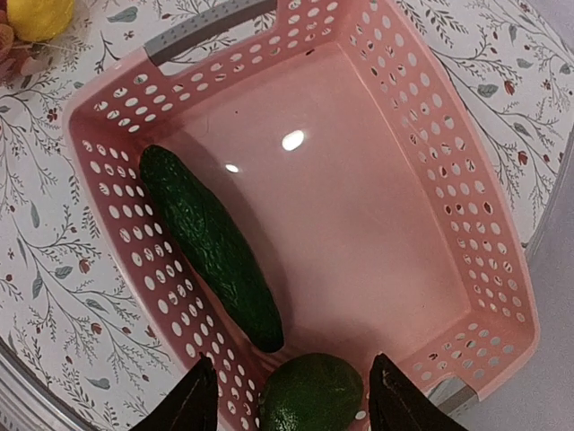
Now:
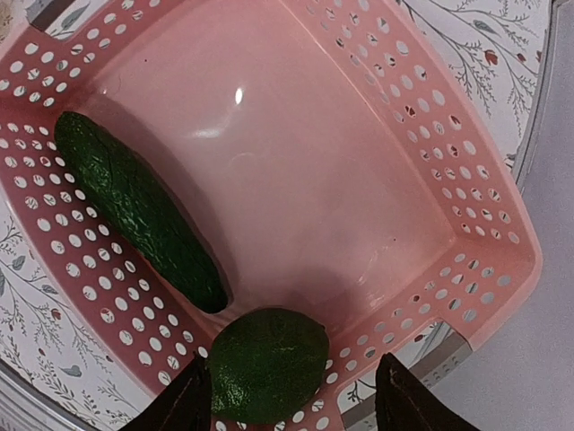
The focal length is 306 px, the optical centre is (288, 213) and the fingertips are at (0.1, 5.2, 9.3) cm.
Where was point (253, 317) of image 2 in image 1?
[309, 360]
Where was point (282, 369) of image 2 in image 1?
[334, 405]
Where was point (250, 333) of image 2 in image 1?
[309, 374]
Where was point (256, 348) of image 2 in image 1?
[316, 387]
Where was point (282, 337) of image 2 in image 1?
[336, 379]
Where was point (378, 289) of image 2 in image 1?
[403, 345]
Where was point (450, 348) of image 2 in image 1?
[463, 398]
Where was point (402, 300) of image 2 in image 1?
[422, 356]
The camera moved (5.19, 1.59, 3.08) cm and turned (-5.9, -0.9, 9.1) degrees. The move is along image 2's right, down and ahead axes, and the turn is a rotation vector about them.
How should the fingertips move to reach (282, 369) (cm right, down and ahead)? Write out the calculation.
In image 1: (334, 405)
Lens distortion: too large to triangulate
Depth ≈ 14.5 cm
Right of the camera ≈ -0.3 cm
Down from the camera ≈ 8.1 cm
From the fingertips = (right, down, depth) − fingertips = (-0.3, 8.1, 14.5) − (0.1, 5.2, 9.3) = (-0.4, 2.9, 5.2) cm
Would closing now pinch that exact spot? no
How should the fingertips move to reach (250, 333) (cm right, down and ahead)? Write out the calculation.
In image 1: (309, 374)
Lens distortion: too large to triangulate
Depth ≈ 15.8 cm
Right of the camera ≈ -2.1 cm
Down from the camera ≈ 6.6 cm
From the fingertips = (right, down, depth) − fingertips = (-2.1, 6.6, 15.8) − (0.1, 5.2, 9.3) = (-2.2, 1.4, 6.5) cm
Would closing now pinch that exact spot? no
